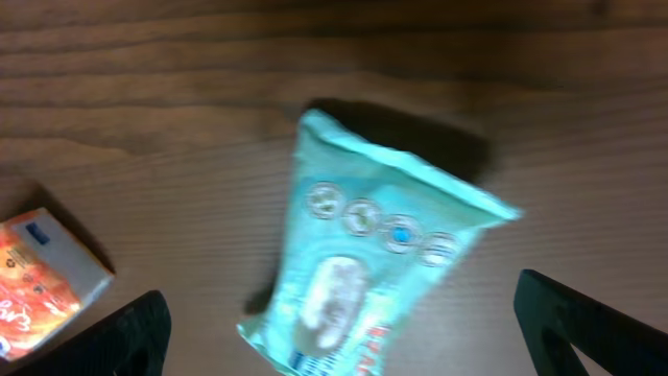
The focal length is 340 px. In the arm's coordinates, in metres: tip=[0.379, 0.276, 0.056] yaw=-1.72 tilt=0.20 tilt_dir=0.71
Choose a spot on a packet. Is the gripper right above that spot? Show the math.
Packet: pixel (388, 220)
Going straight down, the gripper lands at: (344, 256)
Error right in the image ≈ 0.016 m
Error up in the image ≈ 0.015 m
Image right, in the arm's axes = (cos(yaw), sin(yaw)) = (cos(-1.72), sin(-1.72)) = (-0.149, -0.989)
Image up, in the arm's axes = (-sin(yaw), cos(yaw)) = (0.989, -0.149)
Move = error right * image right + error up * image up = 0.016 * (-0.149, -0.989) + 0.015 * (0.989, -0.149) = (0.012, -0.018) m
New position = tip + move = (0.379, 0.276) + (0.012, -0.018) = (0.391, 0.258) m
Length of the move = sqrt(0.012^2 + (-0.018)^2) = 0.022 m
Lined up (within 0.02 m)? 0.022 >= 0.02, so no
